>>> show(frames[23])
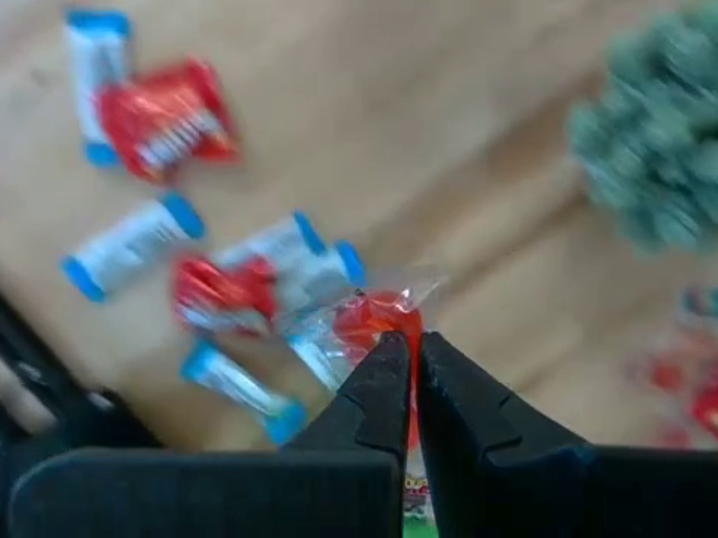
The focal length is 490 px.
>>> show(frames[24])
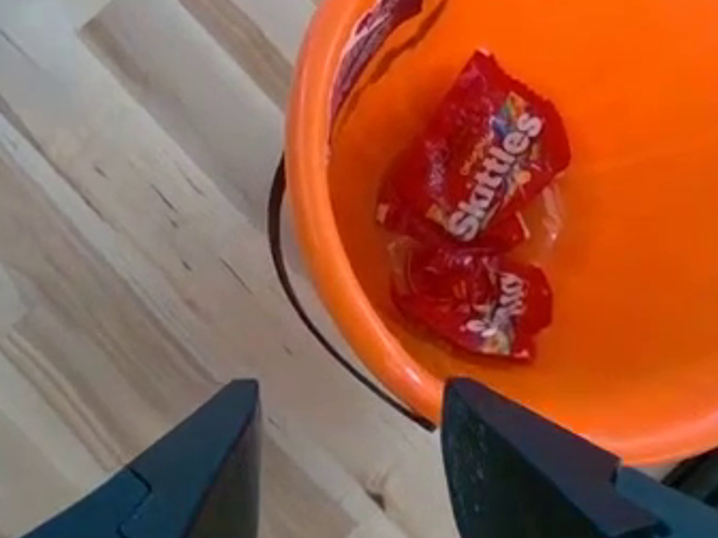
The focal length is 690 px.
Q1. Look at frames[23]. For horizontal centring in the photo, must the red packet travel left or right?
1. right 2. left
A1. 1. right

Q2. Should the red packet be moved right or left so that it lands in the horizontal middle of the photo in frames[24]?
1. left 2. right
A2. 1. left

